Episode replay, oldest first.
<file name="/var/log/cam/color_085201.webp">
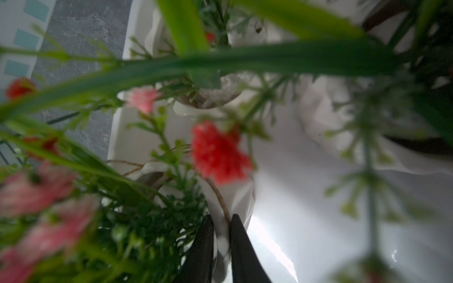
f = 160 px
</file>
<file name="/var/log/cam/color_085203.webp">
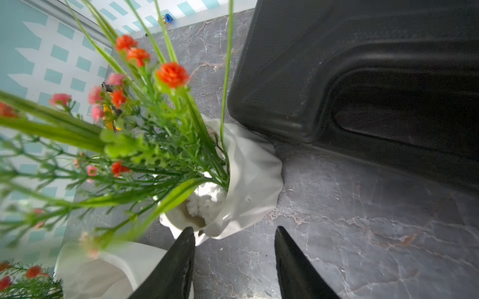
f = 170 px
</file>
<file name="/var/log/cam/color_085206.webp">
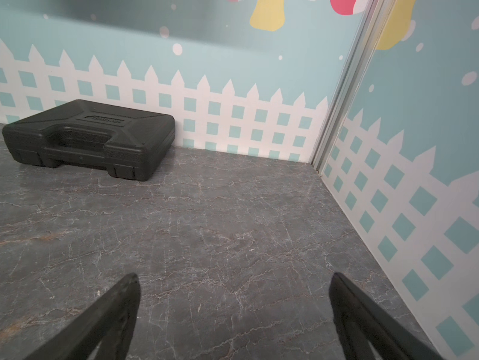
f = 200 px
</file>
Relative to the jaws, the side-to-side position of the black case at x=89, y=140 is 10.5 inches to the left.
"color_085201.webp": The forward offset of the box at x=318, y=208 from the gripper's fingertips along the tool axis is 1.6 inches.
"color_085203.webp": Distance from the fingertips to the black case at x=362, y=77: 4.4 inches.
